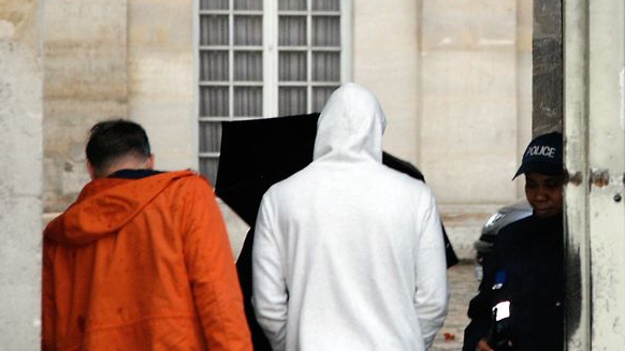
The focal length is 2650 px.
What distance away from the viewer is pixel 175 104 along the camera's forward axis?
27.0 metres

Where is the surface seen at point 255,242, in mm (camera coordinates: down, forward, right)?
(215, 8540, -185)

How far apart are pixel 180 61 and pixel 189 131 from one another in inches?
28.4

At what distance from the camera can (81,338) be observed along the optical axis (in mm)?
8641

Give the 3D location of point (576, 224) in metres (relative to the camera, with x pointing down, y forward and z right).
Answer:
(0.17, 8.96, 0.89)

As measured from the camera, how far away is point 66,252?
28.6ft

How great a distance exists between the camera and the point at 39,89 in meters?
8.05

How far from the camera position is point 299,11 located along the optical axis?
28.4 meters

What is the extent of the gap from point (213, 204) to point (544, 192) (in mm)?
1375

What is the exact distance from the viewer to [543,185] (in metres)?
9.24

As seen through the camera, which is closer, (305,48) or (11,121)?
(11,121)

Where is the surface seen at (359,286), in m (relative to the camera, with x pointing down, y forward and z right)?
(0.35, 8.28, 0.15)

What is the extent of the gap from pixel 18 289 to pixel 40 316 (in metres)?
0.13

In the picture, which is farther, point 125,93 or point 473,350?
point 125,93

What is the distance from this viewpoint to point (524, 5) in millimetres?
27696

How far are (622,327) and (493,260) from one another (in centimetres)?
50

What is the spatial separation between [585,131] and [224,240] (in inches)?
55.7

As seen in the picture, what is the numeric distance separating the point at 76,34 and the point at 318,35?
10.6 ft

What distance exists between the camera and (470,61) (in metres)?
27.6

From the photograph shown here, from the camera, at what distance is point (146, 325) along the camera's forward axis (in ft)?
27.3

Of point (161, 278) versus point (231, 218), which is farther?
point (231, 218)
